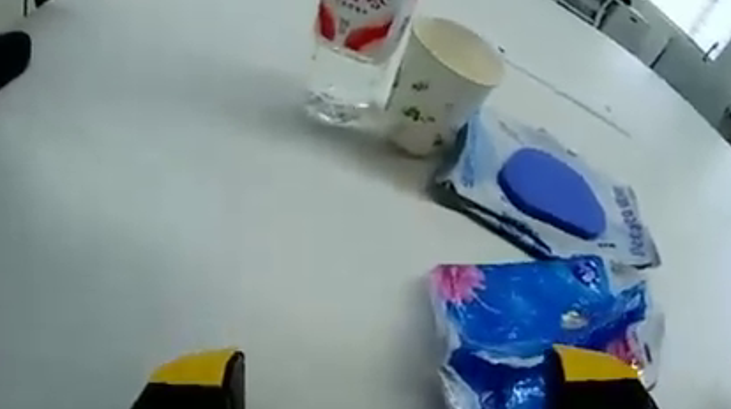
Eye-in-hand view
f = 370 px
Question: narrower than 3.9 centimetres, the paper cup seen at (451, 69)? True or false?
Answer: False

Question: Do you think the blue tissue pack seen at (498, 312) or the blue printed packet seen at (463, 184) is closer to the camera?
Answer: The blue tissue pack

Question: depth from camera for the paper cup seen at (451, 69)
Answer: 20.0 centimetres

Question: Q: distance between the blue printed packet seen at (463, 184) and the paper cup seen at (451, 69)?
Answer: 7.9 centimetres

